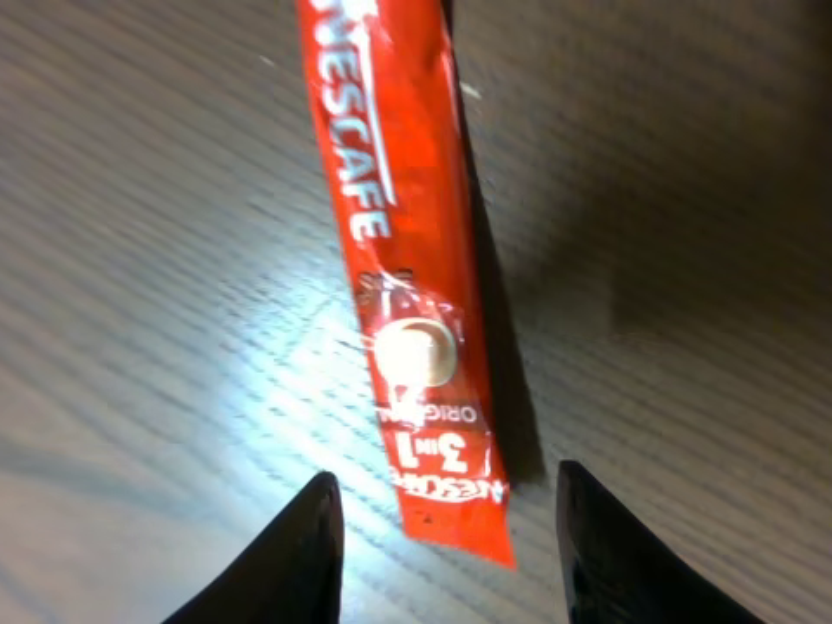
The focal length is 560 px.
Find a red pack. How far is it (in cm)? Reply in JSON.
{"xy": [380, 70], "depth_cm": 10.7}
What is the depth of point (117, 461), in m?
0.155
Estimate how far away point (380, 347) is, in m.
0.121
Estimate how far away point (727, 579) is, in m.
0.134
